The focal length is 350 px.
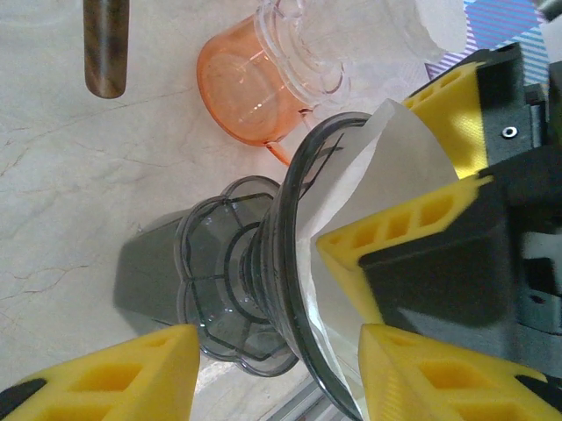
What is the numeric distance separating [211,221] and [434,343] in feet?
0.35

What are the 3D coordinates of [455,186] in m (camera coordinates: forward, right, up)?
(0.093, 0.049, 0.007)

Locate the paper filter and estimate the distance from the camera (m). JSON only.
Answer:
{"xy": [378, 175], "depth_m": 0.114}

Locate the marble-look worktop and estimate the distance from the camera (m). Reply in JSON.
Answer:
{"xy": [53, 220], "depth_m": 0.201}

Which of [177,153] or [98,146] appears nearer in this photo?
[98,146]

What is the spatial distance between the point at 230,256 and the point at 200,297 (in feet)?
0.07

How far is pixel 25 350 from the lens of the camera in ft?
0.59

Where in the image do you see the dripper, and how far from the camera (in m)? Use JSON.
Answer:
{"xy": [224, 299], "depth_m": 0.153}

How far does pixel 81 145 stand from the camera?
0.718 ft

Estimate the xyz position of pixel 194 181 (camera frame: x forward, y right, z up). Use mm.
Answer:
(268, -63, 23)

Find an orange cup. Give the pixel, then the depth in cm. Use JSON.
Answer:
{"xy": [247, 97], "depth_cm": 29.2}

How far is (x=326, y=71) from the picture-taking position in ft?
0.81

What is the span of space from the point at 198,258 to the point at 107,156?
12.5 centimetres

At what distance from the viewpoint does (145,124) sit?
0.25 m

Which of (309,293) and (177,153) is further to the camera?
(177,153)

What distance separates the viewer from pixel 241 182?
173mm

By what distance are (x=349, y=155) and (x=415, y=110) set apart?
6.8 centimetres

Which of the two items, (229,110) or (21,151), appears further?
(229,110)

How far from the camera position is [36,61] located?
8.31 inches

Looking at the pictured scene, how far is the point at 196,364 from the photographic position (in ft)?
0.30

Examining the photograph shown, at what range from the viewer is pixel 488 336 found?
8.7 centimetres
